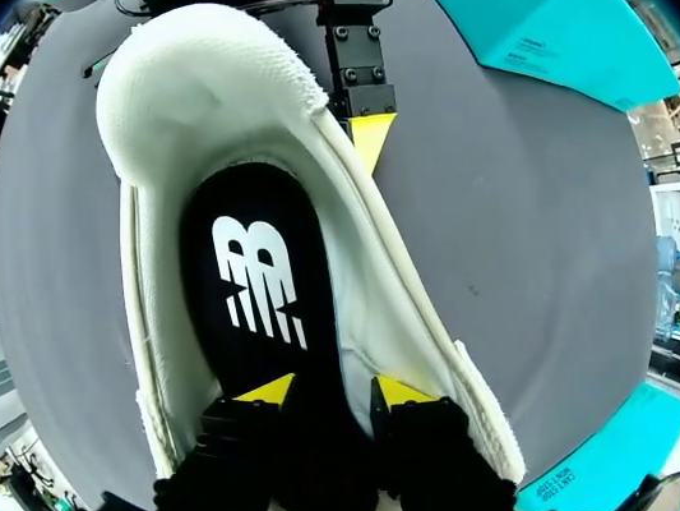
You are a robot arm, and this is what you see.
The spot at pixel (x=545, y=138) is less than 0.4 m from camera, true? Yes
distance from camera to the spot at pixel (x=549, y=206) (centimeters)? 15.2 cm
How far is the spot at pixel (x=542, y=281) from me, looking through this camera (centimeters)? 15.2 cm
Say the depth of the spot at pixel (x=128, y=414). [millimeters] 135 mm
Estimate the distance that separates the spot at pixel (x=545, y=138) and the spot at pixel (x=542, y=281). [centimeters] 11.4 cm
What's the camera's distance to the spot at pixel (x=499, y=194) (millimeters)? 150 mm
